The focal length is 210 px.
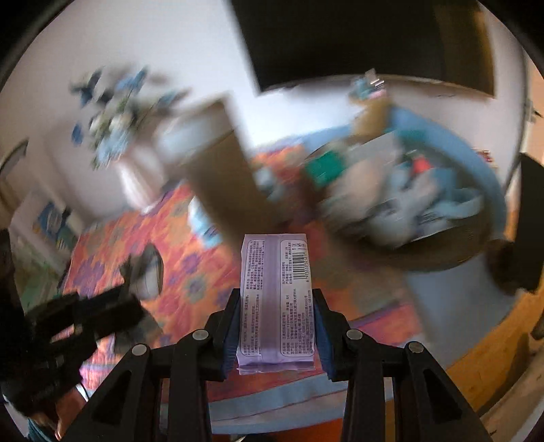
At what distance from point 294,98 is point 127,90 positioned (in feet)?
1.361

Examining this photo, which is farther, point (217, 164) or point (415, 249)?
point (415, 249)

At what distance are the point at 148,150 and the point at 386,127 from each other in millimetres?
597

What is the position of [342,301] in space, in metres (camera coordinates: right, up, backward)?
(0.072, -0.063, -0.206)

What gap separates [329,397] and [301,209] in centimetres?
25.1

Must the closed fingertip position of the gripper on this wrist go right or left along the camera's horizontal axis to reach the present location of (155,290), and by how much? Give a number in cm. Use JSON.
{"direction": "left", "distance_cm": 6.7}

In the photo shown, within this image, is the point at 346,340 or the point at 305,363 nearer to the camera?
the point at 346,340

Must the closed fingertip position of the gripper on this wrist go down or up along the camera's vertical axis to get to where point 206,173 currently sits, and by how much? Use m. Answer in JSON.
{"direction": "up", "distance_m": 0.089}

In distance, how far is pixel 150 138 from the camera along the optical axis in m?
0.439

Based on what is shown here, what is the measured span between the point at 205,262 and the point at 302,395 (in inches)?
8.68

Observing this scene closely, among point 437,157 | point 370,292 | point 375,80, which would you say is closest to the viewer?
point 370,292

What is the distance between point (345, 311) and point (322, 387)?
0.080m

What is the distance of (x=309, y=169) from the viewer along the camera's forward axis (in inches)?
10.18

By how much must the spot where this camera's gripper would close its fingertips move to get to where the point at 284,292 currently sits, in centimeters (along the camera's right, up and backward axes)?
(0.4, 1.1, 2.8)

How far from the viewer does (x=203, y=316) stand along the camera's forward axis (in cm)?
23.8

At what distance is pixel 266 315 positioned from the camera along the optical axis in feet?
0.318

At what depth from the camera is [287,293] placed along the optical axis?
10.2cm

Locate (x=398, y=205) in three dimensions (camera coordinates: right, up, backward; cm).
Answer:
(13.2, 3.8, -19.1)

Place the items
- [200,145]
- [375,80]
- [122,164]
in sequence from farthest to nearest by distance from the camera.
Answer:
[122,164] > [375,80] > [200,145]

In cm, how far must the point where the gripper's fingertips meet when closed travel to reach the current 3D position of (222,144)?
11.6

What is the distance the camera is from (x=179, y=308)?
254 millimetres

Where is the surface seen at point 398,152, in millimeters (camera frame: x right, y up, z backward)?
(137, 98, -188)

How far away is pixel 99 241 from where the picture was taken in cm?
45.2

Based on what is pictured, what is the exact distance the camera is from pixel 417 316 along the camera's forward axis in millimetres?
167

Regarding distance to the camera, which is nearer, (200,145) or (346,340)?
(346,340)

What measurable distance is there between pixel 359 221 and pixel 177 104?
0.491 metres

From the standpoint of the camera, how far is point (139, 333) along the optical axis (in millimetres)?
102
